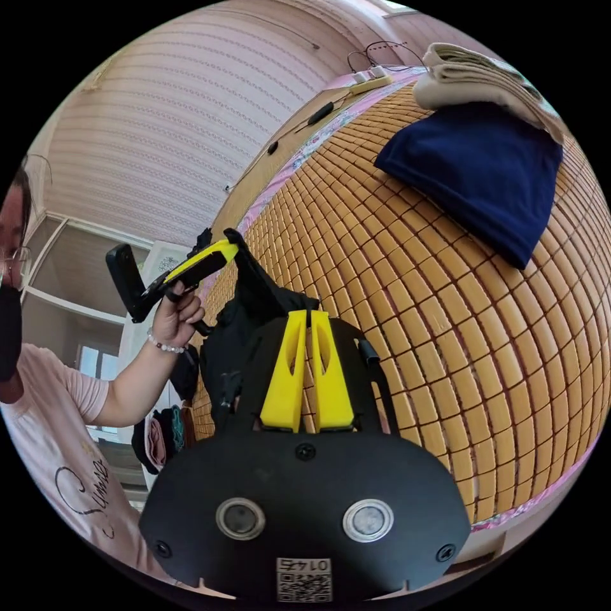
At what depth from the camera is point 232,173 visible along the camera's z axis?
1163mm

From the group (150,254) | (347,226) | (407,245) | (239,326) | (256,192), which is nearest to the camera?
(407,245)

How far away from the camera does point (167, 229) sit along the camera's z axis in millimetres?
1387

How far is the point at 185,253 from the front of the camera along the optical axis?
1.569m

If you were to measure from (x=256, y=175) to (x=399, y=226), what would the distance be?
960 millimetres

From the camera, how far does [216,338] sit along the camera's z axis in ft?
1.848

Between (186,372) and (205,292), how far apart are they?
0.441 metres

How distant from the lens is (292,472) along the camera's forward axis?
0.038 meters

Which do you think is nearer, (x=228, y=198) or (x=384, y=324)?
(x=384, y=324)

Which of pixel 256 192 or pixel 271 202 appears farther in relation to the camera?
pixel 256 192

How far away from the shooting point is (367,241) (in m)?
0.234

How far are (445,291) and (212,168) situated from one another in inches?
68.87

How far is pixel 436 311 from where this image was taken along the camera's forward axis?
152 mm

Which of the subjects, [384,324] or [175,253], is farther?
[175,253]

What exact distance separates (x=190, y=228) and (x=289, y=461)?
2.062m

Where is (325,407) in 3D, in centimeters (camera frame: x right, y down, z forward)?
(0.7, 3.6, 6.2)

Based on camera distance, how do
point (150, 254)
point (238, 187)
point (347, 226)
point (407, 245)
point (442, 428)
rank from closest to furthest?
point (442, 428), point (407, 245), point (347, 226), point (238, 187), point (150, 254)

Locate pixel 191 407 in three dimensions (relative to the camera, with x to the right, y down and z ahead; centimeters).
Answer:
(-62.3, 51.4, 77.0)

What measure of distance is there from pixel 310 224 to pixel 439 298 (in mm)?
275

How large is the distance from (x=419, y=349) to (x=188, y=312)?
1.016 feet

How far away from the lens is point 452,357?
0.435 feet

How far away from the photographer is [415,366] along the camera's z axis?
0.516 feet

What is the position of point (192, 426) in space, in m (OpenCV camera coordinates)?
(-0.603, 0.600, 0.713)
